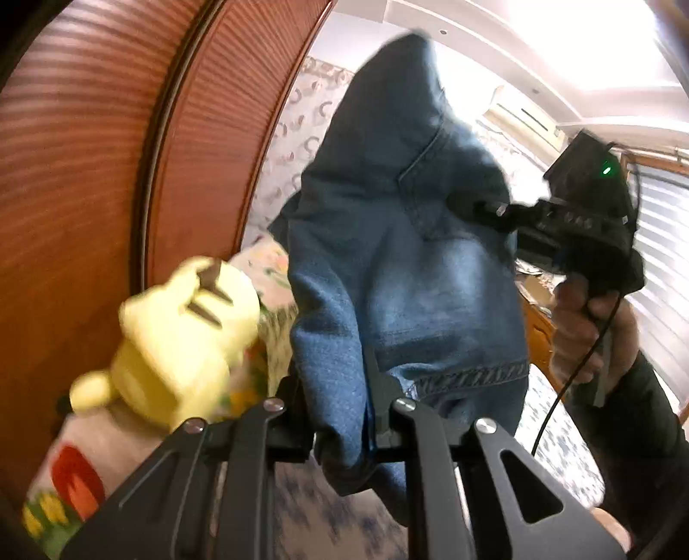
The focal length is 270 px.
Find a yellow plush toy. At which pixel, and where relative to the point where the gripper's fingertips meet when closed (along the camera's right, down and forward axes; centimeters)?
(181,340), offset (-25.6, 5.3, 22.9)

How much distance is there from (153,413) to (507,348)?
48.4cm

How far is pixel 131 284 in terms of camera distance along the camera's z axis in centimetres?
52.8

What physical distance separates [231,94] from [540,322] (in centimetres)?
213.5

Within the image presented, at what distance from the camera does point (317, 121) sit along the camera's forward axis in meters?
1.794

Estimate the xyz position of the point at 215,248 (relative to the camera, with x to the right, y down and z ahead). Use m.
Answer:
(-0.517, -0.153, 0.987)

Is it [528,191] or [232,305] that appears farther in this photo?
[528,191]

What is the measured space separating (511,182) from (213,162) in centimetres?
234.0

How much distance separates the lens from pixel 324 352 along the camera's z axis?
0.293 feet

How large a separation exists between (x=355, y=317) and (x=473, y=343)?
6.3cm

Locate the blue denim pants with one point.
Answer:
(395, 267)

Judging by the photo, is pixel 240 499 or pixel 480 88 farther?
pixel 480 88

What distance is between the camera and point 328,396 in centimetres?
7.4

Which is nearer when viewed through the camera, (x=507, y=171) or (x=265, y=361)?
(x=265, y=361)

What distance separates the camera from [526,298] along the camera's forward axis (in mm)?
1705

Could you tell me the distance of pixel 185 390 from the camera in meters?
0.324

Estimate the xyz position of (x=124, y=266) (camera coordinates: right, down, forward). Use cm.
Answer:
(-53.2, -4.8, 48.3)

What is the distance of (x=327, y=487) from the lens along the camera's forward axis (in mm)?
199

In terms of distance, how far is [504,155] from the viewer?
1805 mm
